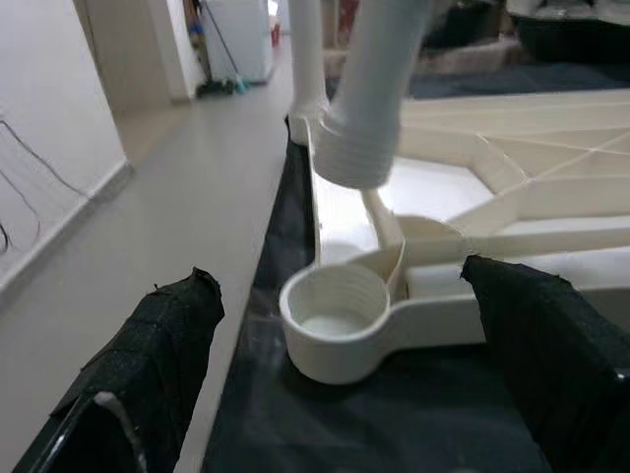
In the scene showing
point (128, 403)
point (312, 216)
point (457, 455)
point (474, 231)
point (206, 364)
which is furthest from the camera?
point (312, 216)

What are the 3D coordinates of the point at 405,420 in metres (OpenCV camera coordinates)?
(0.040, 0.086, 0.190)

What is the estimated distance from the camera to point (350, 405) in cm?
19.7

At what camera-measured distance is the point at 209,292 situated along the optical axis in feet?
0.317

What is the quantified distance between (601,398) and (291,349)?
165mm

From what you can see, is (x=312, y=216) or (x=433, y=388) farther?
(x=312, y=216)

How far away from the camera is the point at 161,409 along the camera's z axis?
0.070 metres

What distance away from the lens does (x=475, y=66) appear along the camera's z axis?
1060 millimetres

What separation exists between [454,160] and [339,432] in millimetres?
319

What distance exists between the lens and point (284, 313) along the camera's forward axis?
20.5cm

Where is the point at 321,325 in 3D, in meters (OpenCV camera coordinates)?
(0.001, 0.051, 0.235)

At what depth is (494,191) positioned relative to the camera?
367mm

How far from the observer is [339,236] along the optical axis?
30.3 cm

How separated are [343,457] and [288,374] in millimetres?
52

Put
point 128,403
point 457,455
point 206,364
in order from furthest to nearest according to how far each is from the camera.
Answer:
1. point 457,455
2. point 206,364
3. point 128,403

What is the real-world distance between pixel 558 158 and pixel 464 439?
0.969 feet

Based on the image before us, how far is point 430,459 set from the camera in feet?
0.570

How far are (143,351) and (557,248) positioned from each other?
245 mm

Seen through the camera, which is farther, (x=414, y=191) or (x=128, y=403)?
(x=414, y=191)

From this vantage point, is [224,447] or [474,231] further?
[474,231]

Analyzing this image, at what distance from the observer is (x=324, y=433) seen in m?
0.186

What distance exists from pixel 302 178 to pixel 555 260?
0.843 feet

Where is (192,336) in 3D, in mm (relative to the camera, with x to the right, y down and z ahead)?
(-27, 20, 83)
